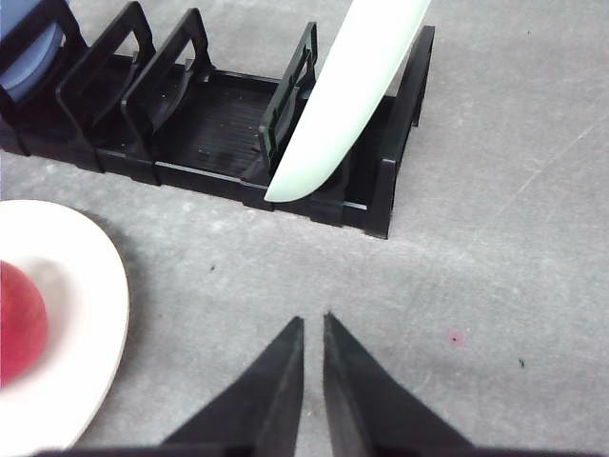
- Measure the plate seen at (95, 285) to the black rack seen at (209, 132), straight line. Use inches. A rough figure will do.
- 6 inches
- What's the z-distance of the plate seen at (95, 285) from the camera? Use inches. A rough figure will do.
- 11 inches
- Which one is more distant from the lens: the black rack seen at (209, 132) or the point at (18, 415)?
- The black rack seen at (209, 132)
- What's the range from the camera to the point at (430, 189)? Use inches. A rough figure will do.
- 12 inches
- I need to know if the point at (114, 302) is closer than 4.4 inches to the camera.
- No
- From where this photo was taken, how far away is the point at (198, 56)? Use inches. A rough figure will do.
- 14 inches
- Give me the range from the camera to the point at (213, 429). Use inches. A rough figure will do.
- 3 inches
